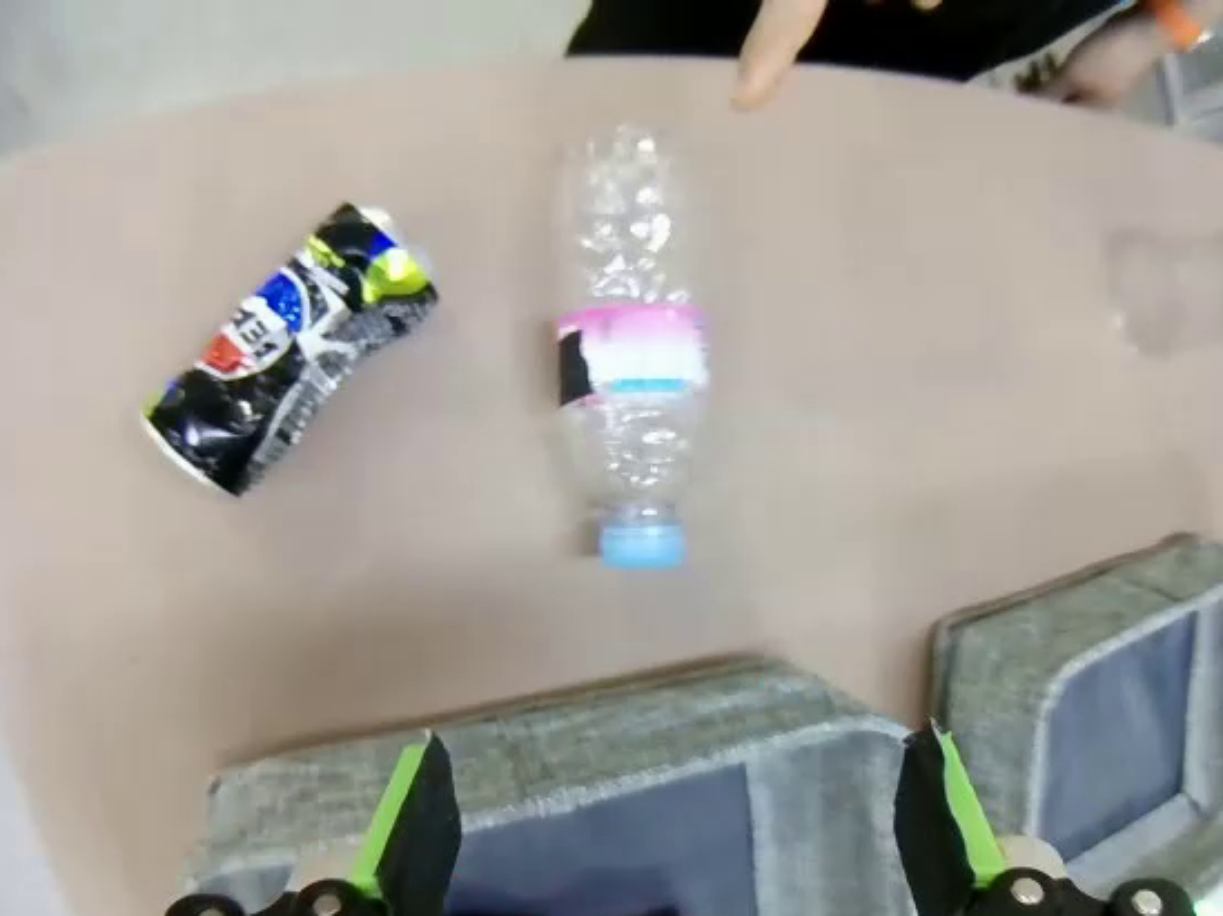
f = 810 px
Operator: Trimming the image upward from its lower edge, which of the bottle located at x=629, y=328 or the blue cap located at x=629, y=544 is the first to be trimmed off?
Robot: the blue cap
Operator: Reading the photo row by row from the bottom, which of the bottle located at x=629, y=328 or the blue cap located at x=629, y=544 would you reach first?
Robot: the blue cap
